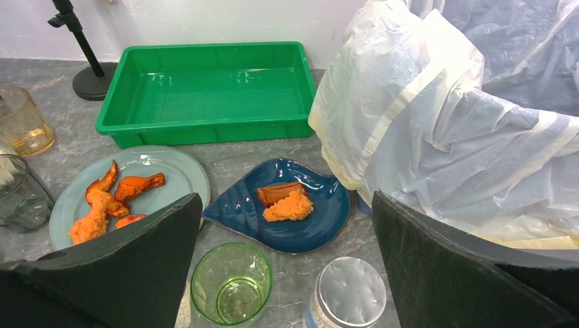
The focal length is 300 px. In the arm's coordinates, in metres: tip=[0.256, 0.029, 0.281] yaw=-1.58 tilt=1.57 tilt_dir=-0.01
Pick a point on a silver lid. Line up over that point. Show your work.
Silver lid: at (350, 287)
Where the gripper would land: (279, 318)
Error right in the picture ≈ 0.058 m
Error up in the picture ≈ -0.005 m (as if seen from straight overhead; perspective puts the point's pixel above the landing spot)
Picture right, in the arm's axes = (cos(yaw), sin(yaw)) = (cos(-1.58), sin(-1.58)) = (-0.009, -1.000)
Picture up, in the arm's axes = (-sin(yaw), cos(yaw)) = (1.000, -0.009)
Move = error right × picture right + error up × picture up = 0.058 × (-0.009, -1.000) + (-0.005) × (1.000, -0.009) = (-0.006, -0.058) m
Goal = tip + move = (0.256, 0.029) + (-0.006, -0.058) = (0.250, -0.029) m
Distance to move = √((-0.006)² + (-0.058)²) = 0.058 m
Lined up before the move (within 0.02 m)? 0.058 ≥ 0.02, so no
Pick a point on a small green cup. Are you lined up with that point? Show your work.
Small green cup: at (232, 279)
Where the gripper would land: (279, 318)
Error right in the picture ≈ -0.060 m
Error up in the picture ≈ 0.042 m
Picture right, in the arm's axes = (cos(yaw), sin(yaw)) = (cos(-1.58), sin(-1.58)) = (-0.009, -1.000)
Picture up, in the arm's axes = (-sin(yaw), cos(yaw)) = (1.000, -0.009)
Move = error right × picture right + error up × picture up = -0.060 × (-0.009, -1.000) + 0.042 × (1.000, -0.009) = (0.043, 0.060) m
Goal = tip + move = (0.256, 0.029) + (0.043, 0.060) = (0.299, 0.089) m
Distance to move = √(0.043² + 0.060²) = 0.074 m
Lined up (within 0.02 m)? 0.074 ≥ 0.02, so no
